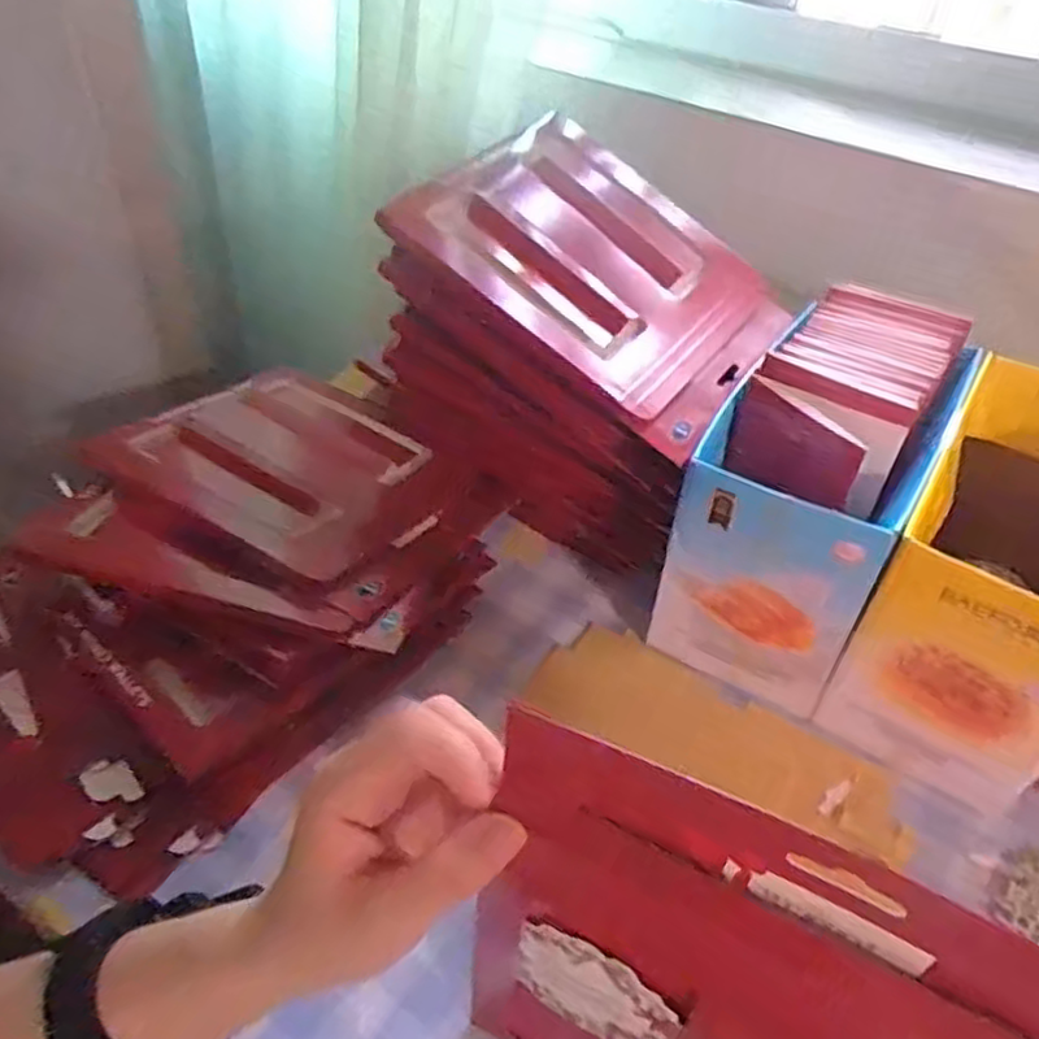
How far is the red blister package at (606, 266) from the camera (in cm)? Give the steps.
Edge pixels: (384, 205), (691, 454)
True size ≈ 25.9 cm
Size in the image = √((691 − 384)² + (454 − 205)²) = 395 px
Focal length ≈ 820 px
Distance from the camera = focal length × true size / size in the image = 820 × 25.9 / 395 = 53.8 cm
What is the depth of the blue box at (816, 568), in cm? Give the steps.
Edge pixels: (966, 344), (786, 711)
True size ≈ 26.1 cm
Size in the image = √((966 − 786)² + (711 − 344)²) = 409 px
Distance from the camera = focal length × true size / size in the image = 820 × 26.1 / 409 = 52.3 cm
